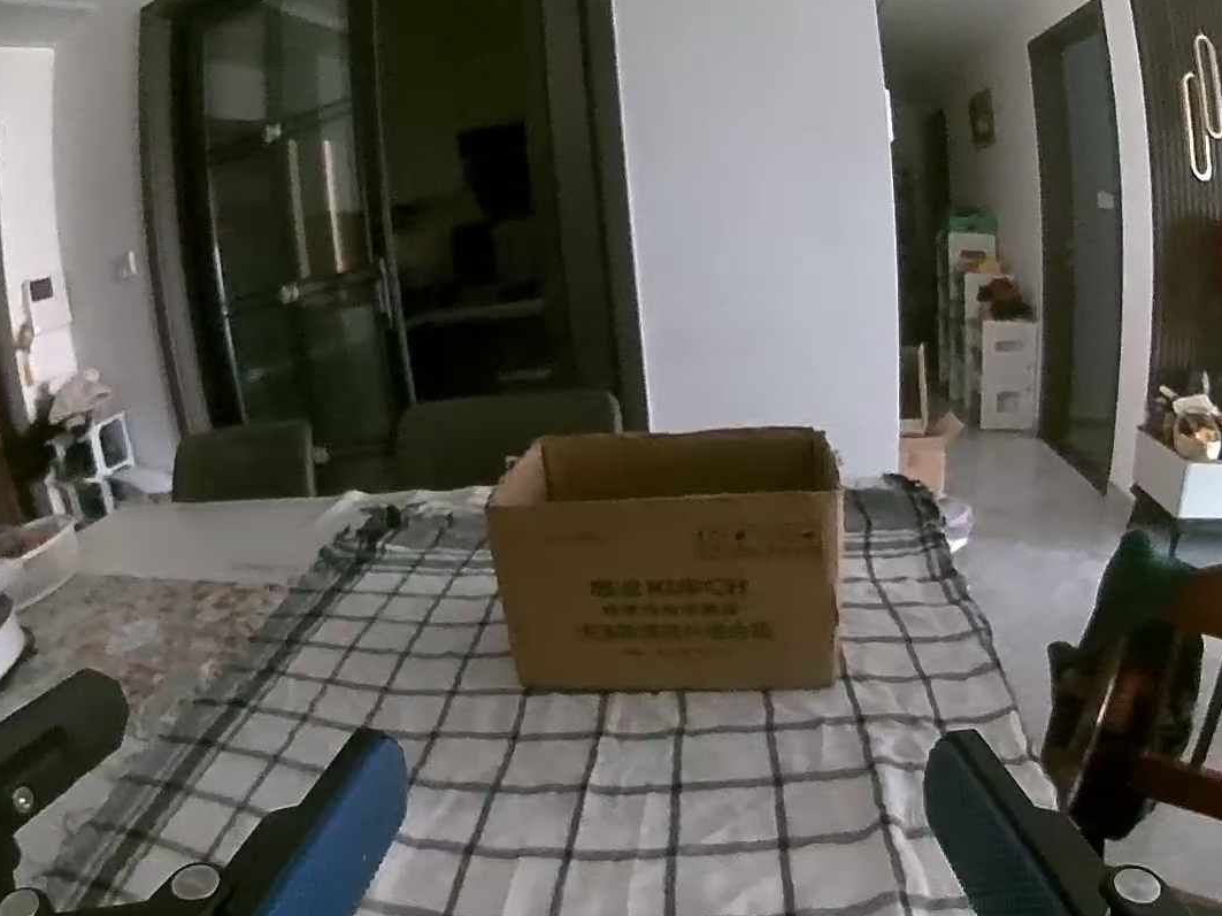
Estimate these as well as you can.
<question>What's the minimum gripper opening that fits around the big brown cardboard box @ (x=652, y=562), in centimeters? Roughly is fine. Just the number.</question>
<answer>22</answer>
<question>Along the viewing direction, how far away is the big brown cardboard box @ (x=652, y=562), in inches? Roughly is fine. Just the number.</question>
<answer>18</answer>
